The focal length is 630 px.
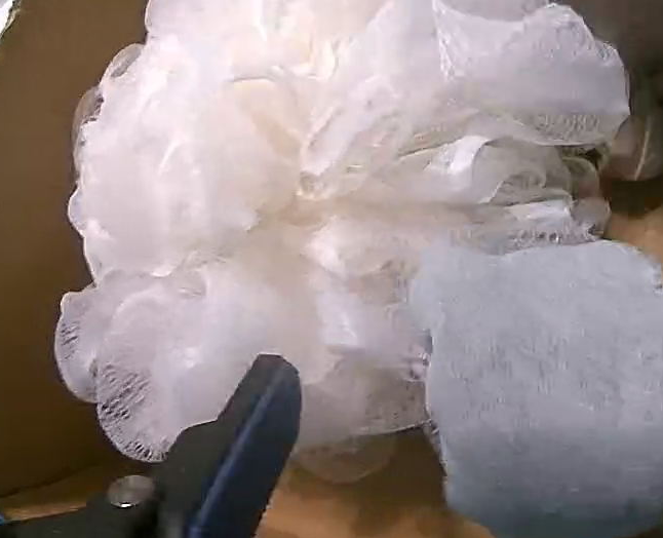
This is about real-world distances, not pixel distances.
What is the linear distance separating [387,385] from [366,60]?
0.061 meters

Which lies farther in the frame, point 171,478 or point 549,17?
point 549,17

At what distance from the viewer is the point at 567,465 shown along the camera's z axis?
0.090 metres

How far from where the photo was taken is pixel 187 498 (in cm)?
8.2

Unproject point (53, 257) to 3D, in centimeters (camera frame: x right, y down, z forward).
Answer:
(-8.3, -0.1, 17.4)

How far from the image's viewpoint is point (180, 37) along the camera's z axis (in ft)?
0.409

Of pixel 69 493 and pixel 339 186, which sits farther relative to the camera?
pixel 69 493

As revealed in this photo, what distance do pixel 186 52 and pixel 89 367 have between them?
6.8 cm

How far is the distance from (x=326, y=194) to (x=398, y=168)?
0.050 feet

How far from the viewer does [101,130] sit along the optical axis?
129 millimetres

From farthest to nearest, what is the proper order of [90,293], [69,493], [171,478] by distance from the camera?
[69,493], [90,293], [171,478]

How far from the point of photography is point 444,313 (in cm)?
10.1

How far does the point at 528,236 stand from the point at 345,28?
55mm

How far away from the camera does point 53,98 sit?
15.7 cm

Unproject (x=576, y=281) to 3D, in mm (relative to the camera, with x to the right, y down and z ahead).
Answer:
(40, 3, 98)

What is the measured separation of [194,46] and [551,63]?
0.234 feet

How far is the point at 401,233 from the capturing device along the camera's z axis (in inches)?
4.77

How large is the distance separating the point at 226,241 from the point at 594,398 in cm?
7.3

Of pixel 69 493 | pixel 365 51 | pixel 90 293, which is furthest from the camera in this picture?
pixel 69 493

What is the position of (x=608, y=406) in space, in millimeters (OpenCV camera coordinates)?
(41, 22, 88)

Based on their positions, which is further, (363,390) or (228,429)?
(363,390)

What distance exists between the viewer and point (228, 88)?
0.116m

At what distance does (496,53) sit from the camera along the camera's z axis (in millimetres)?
108
